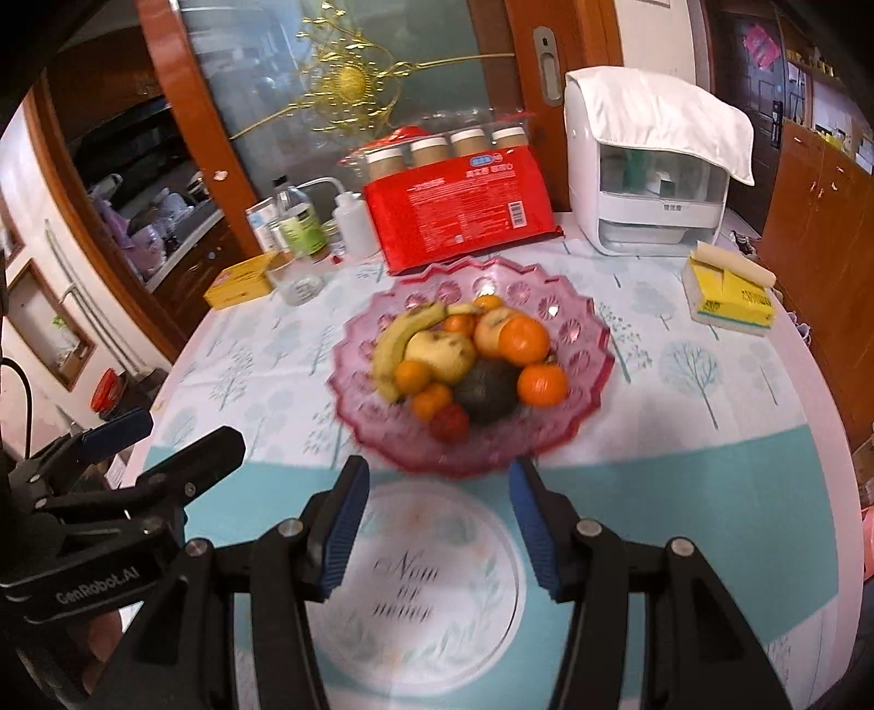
[request] Depth to the banana located at (393,341), please. (Unit: cm)
[reply] 34.6 cm
[request] Depth to the avocado located at (486,395), please. (Unit: cm)
[reply] 29.6 cm
[request] Ignore everything else; how wide is the avocado located at (486,395), in cm?
[reply] 5.8 cm
